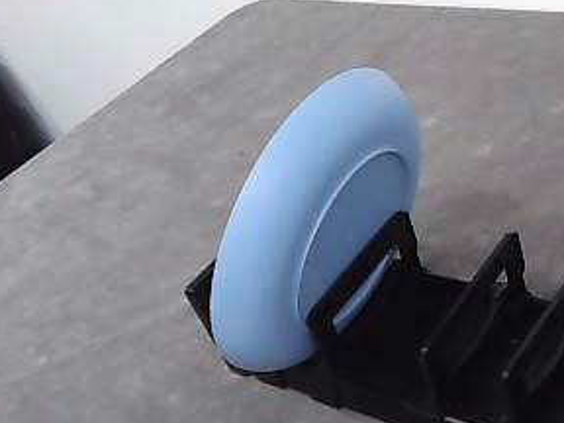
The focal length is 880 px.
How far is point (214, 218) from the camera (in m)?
0.778
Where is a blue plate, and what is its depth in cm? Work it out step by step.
Position in the image: (337, 169)
Endpoints: (221, 351), (399, 86)
Apparent span = √((399 − 221)² + (351 − 86)²) = 319 px
Actual span ≈ 18.5 cm
Distance from the camera = focal length × actual span / apparent span = 880 × 18.5 / 319 = 51.0 cm
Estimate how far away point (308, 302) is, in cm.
51.7
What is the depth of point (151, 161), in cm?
89.1
